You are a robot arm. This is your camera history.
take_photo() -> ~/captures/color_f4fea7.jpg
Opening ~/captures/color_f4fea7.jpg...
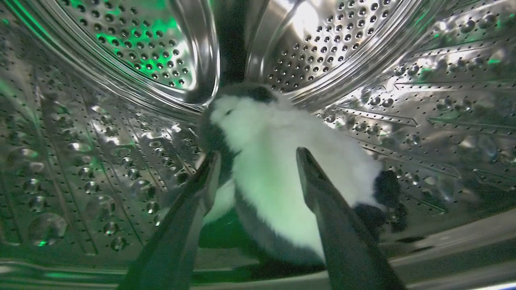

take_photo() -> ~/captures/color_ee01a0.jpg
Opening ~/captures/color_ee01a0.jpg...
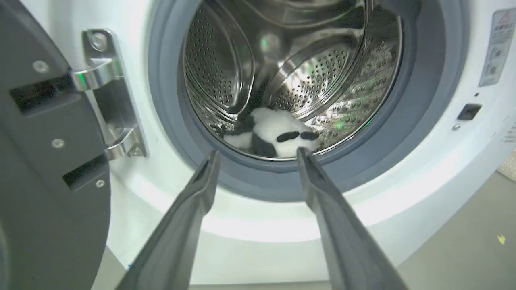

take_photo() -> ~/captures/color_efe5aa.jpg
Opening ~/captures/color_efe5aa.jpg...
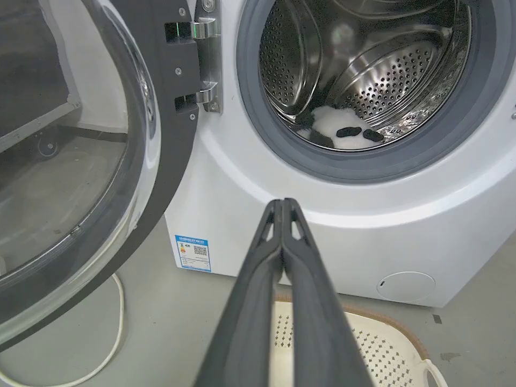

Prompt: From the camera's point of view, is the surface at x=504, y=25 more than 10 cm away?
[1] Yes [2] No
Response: 1

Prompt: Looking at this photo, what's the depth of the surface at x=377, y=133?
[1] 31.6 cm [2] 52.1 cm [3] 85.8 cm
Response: 2

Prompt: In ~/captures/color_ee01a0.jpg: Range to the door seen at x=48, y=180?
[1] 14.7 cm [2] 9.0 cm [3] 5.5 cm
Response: 1

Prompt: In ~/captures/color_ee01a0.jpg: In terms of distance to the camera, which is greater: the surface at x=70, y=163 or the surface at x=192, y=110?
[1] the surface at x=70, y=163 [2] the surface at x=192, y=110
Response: 2

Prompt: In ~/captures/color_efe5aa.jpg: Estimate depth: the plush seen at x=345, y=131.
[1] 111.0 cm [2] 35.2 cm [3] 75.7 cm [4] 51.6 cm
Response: 4

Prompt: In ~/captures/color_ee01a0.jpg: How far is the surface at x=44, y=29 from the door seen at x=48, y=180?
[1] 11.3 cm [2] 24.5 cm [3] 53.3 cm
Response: 1

